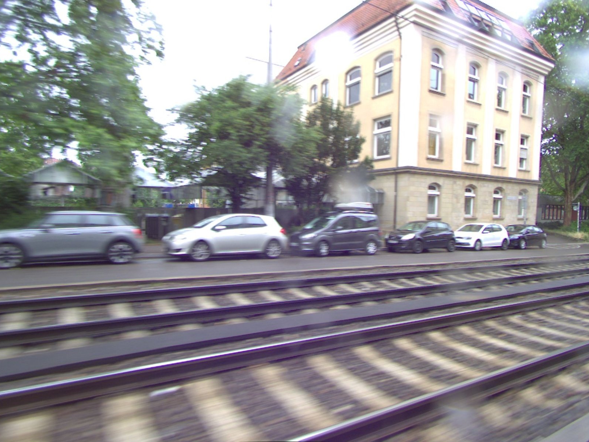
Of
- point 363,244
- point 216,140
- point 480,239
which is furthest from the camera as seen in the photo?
point 480,239

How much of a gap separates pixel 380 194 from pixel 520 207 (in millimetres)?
14545

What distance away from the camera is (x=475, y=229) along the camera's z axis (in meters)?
19.4

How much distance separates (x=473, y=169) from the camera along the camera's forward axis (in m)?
26.9

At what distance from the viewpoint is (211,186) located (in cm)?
1745

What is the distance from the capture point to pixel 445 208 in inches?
986

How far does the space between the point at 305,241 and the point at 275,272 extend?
5359 millimetres

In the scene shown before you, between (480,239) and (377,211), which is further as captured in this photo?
(377,211)

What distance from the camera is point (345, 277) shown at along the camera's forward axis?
330 inches

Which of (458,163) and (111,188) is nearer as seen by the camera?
(111,188)

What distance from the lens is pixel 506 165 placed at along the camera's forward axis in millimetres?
28996

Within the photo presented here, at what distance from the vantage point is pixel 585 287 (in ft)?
26.7

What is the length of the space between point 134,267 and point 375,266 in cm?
615

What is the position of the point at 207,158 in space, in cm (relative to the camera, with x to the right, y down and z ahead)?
(-351, -238, 1446)

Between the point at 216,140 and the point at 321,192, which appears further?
the point at 321,192

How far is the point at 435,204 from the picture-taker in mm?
24821

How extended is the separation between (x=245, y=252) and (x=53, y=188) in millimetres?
12338

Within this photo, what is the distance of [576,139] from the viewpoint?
35.0 m

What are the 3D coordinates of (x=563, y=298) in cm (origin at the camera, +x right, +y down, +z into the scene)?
(542, 150, 743)

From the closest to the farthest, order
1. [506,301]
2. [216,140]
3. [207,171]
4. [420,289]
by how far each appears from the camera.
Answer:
[506,301]
[420,289]
[216,140]
[207,171]

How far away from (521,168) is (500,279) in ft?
85.1

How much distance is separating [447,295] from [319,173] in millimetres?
13395

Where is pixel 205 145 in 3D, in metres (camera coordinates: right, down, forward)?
(-3.58, -2.89, 14.45)
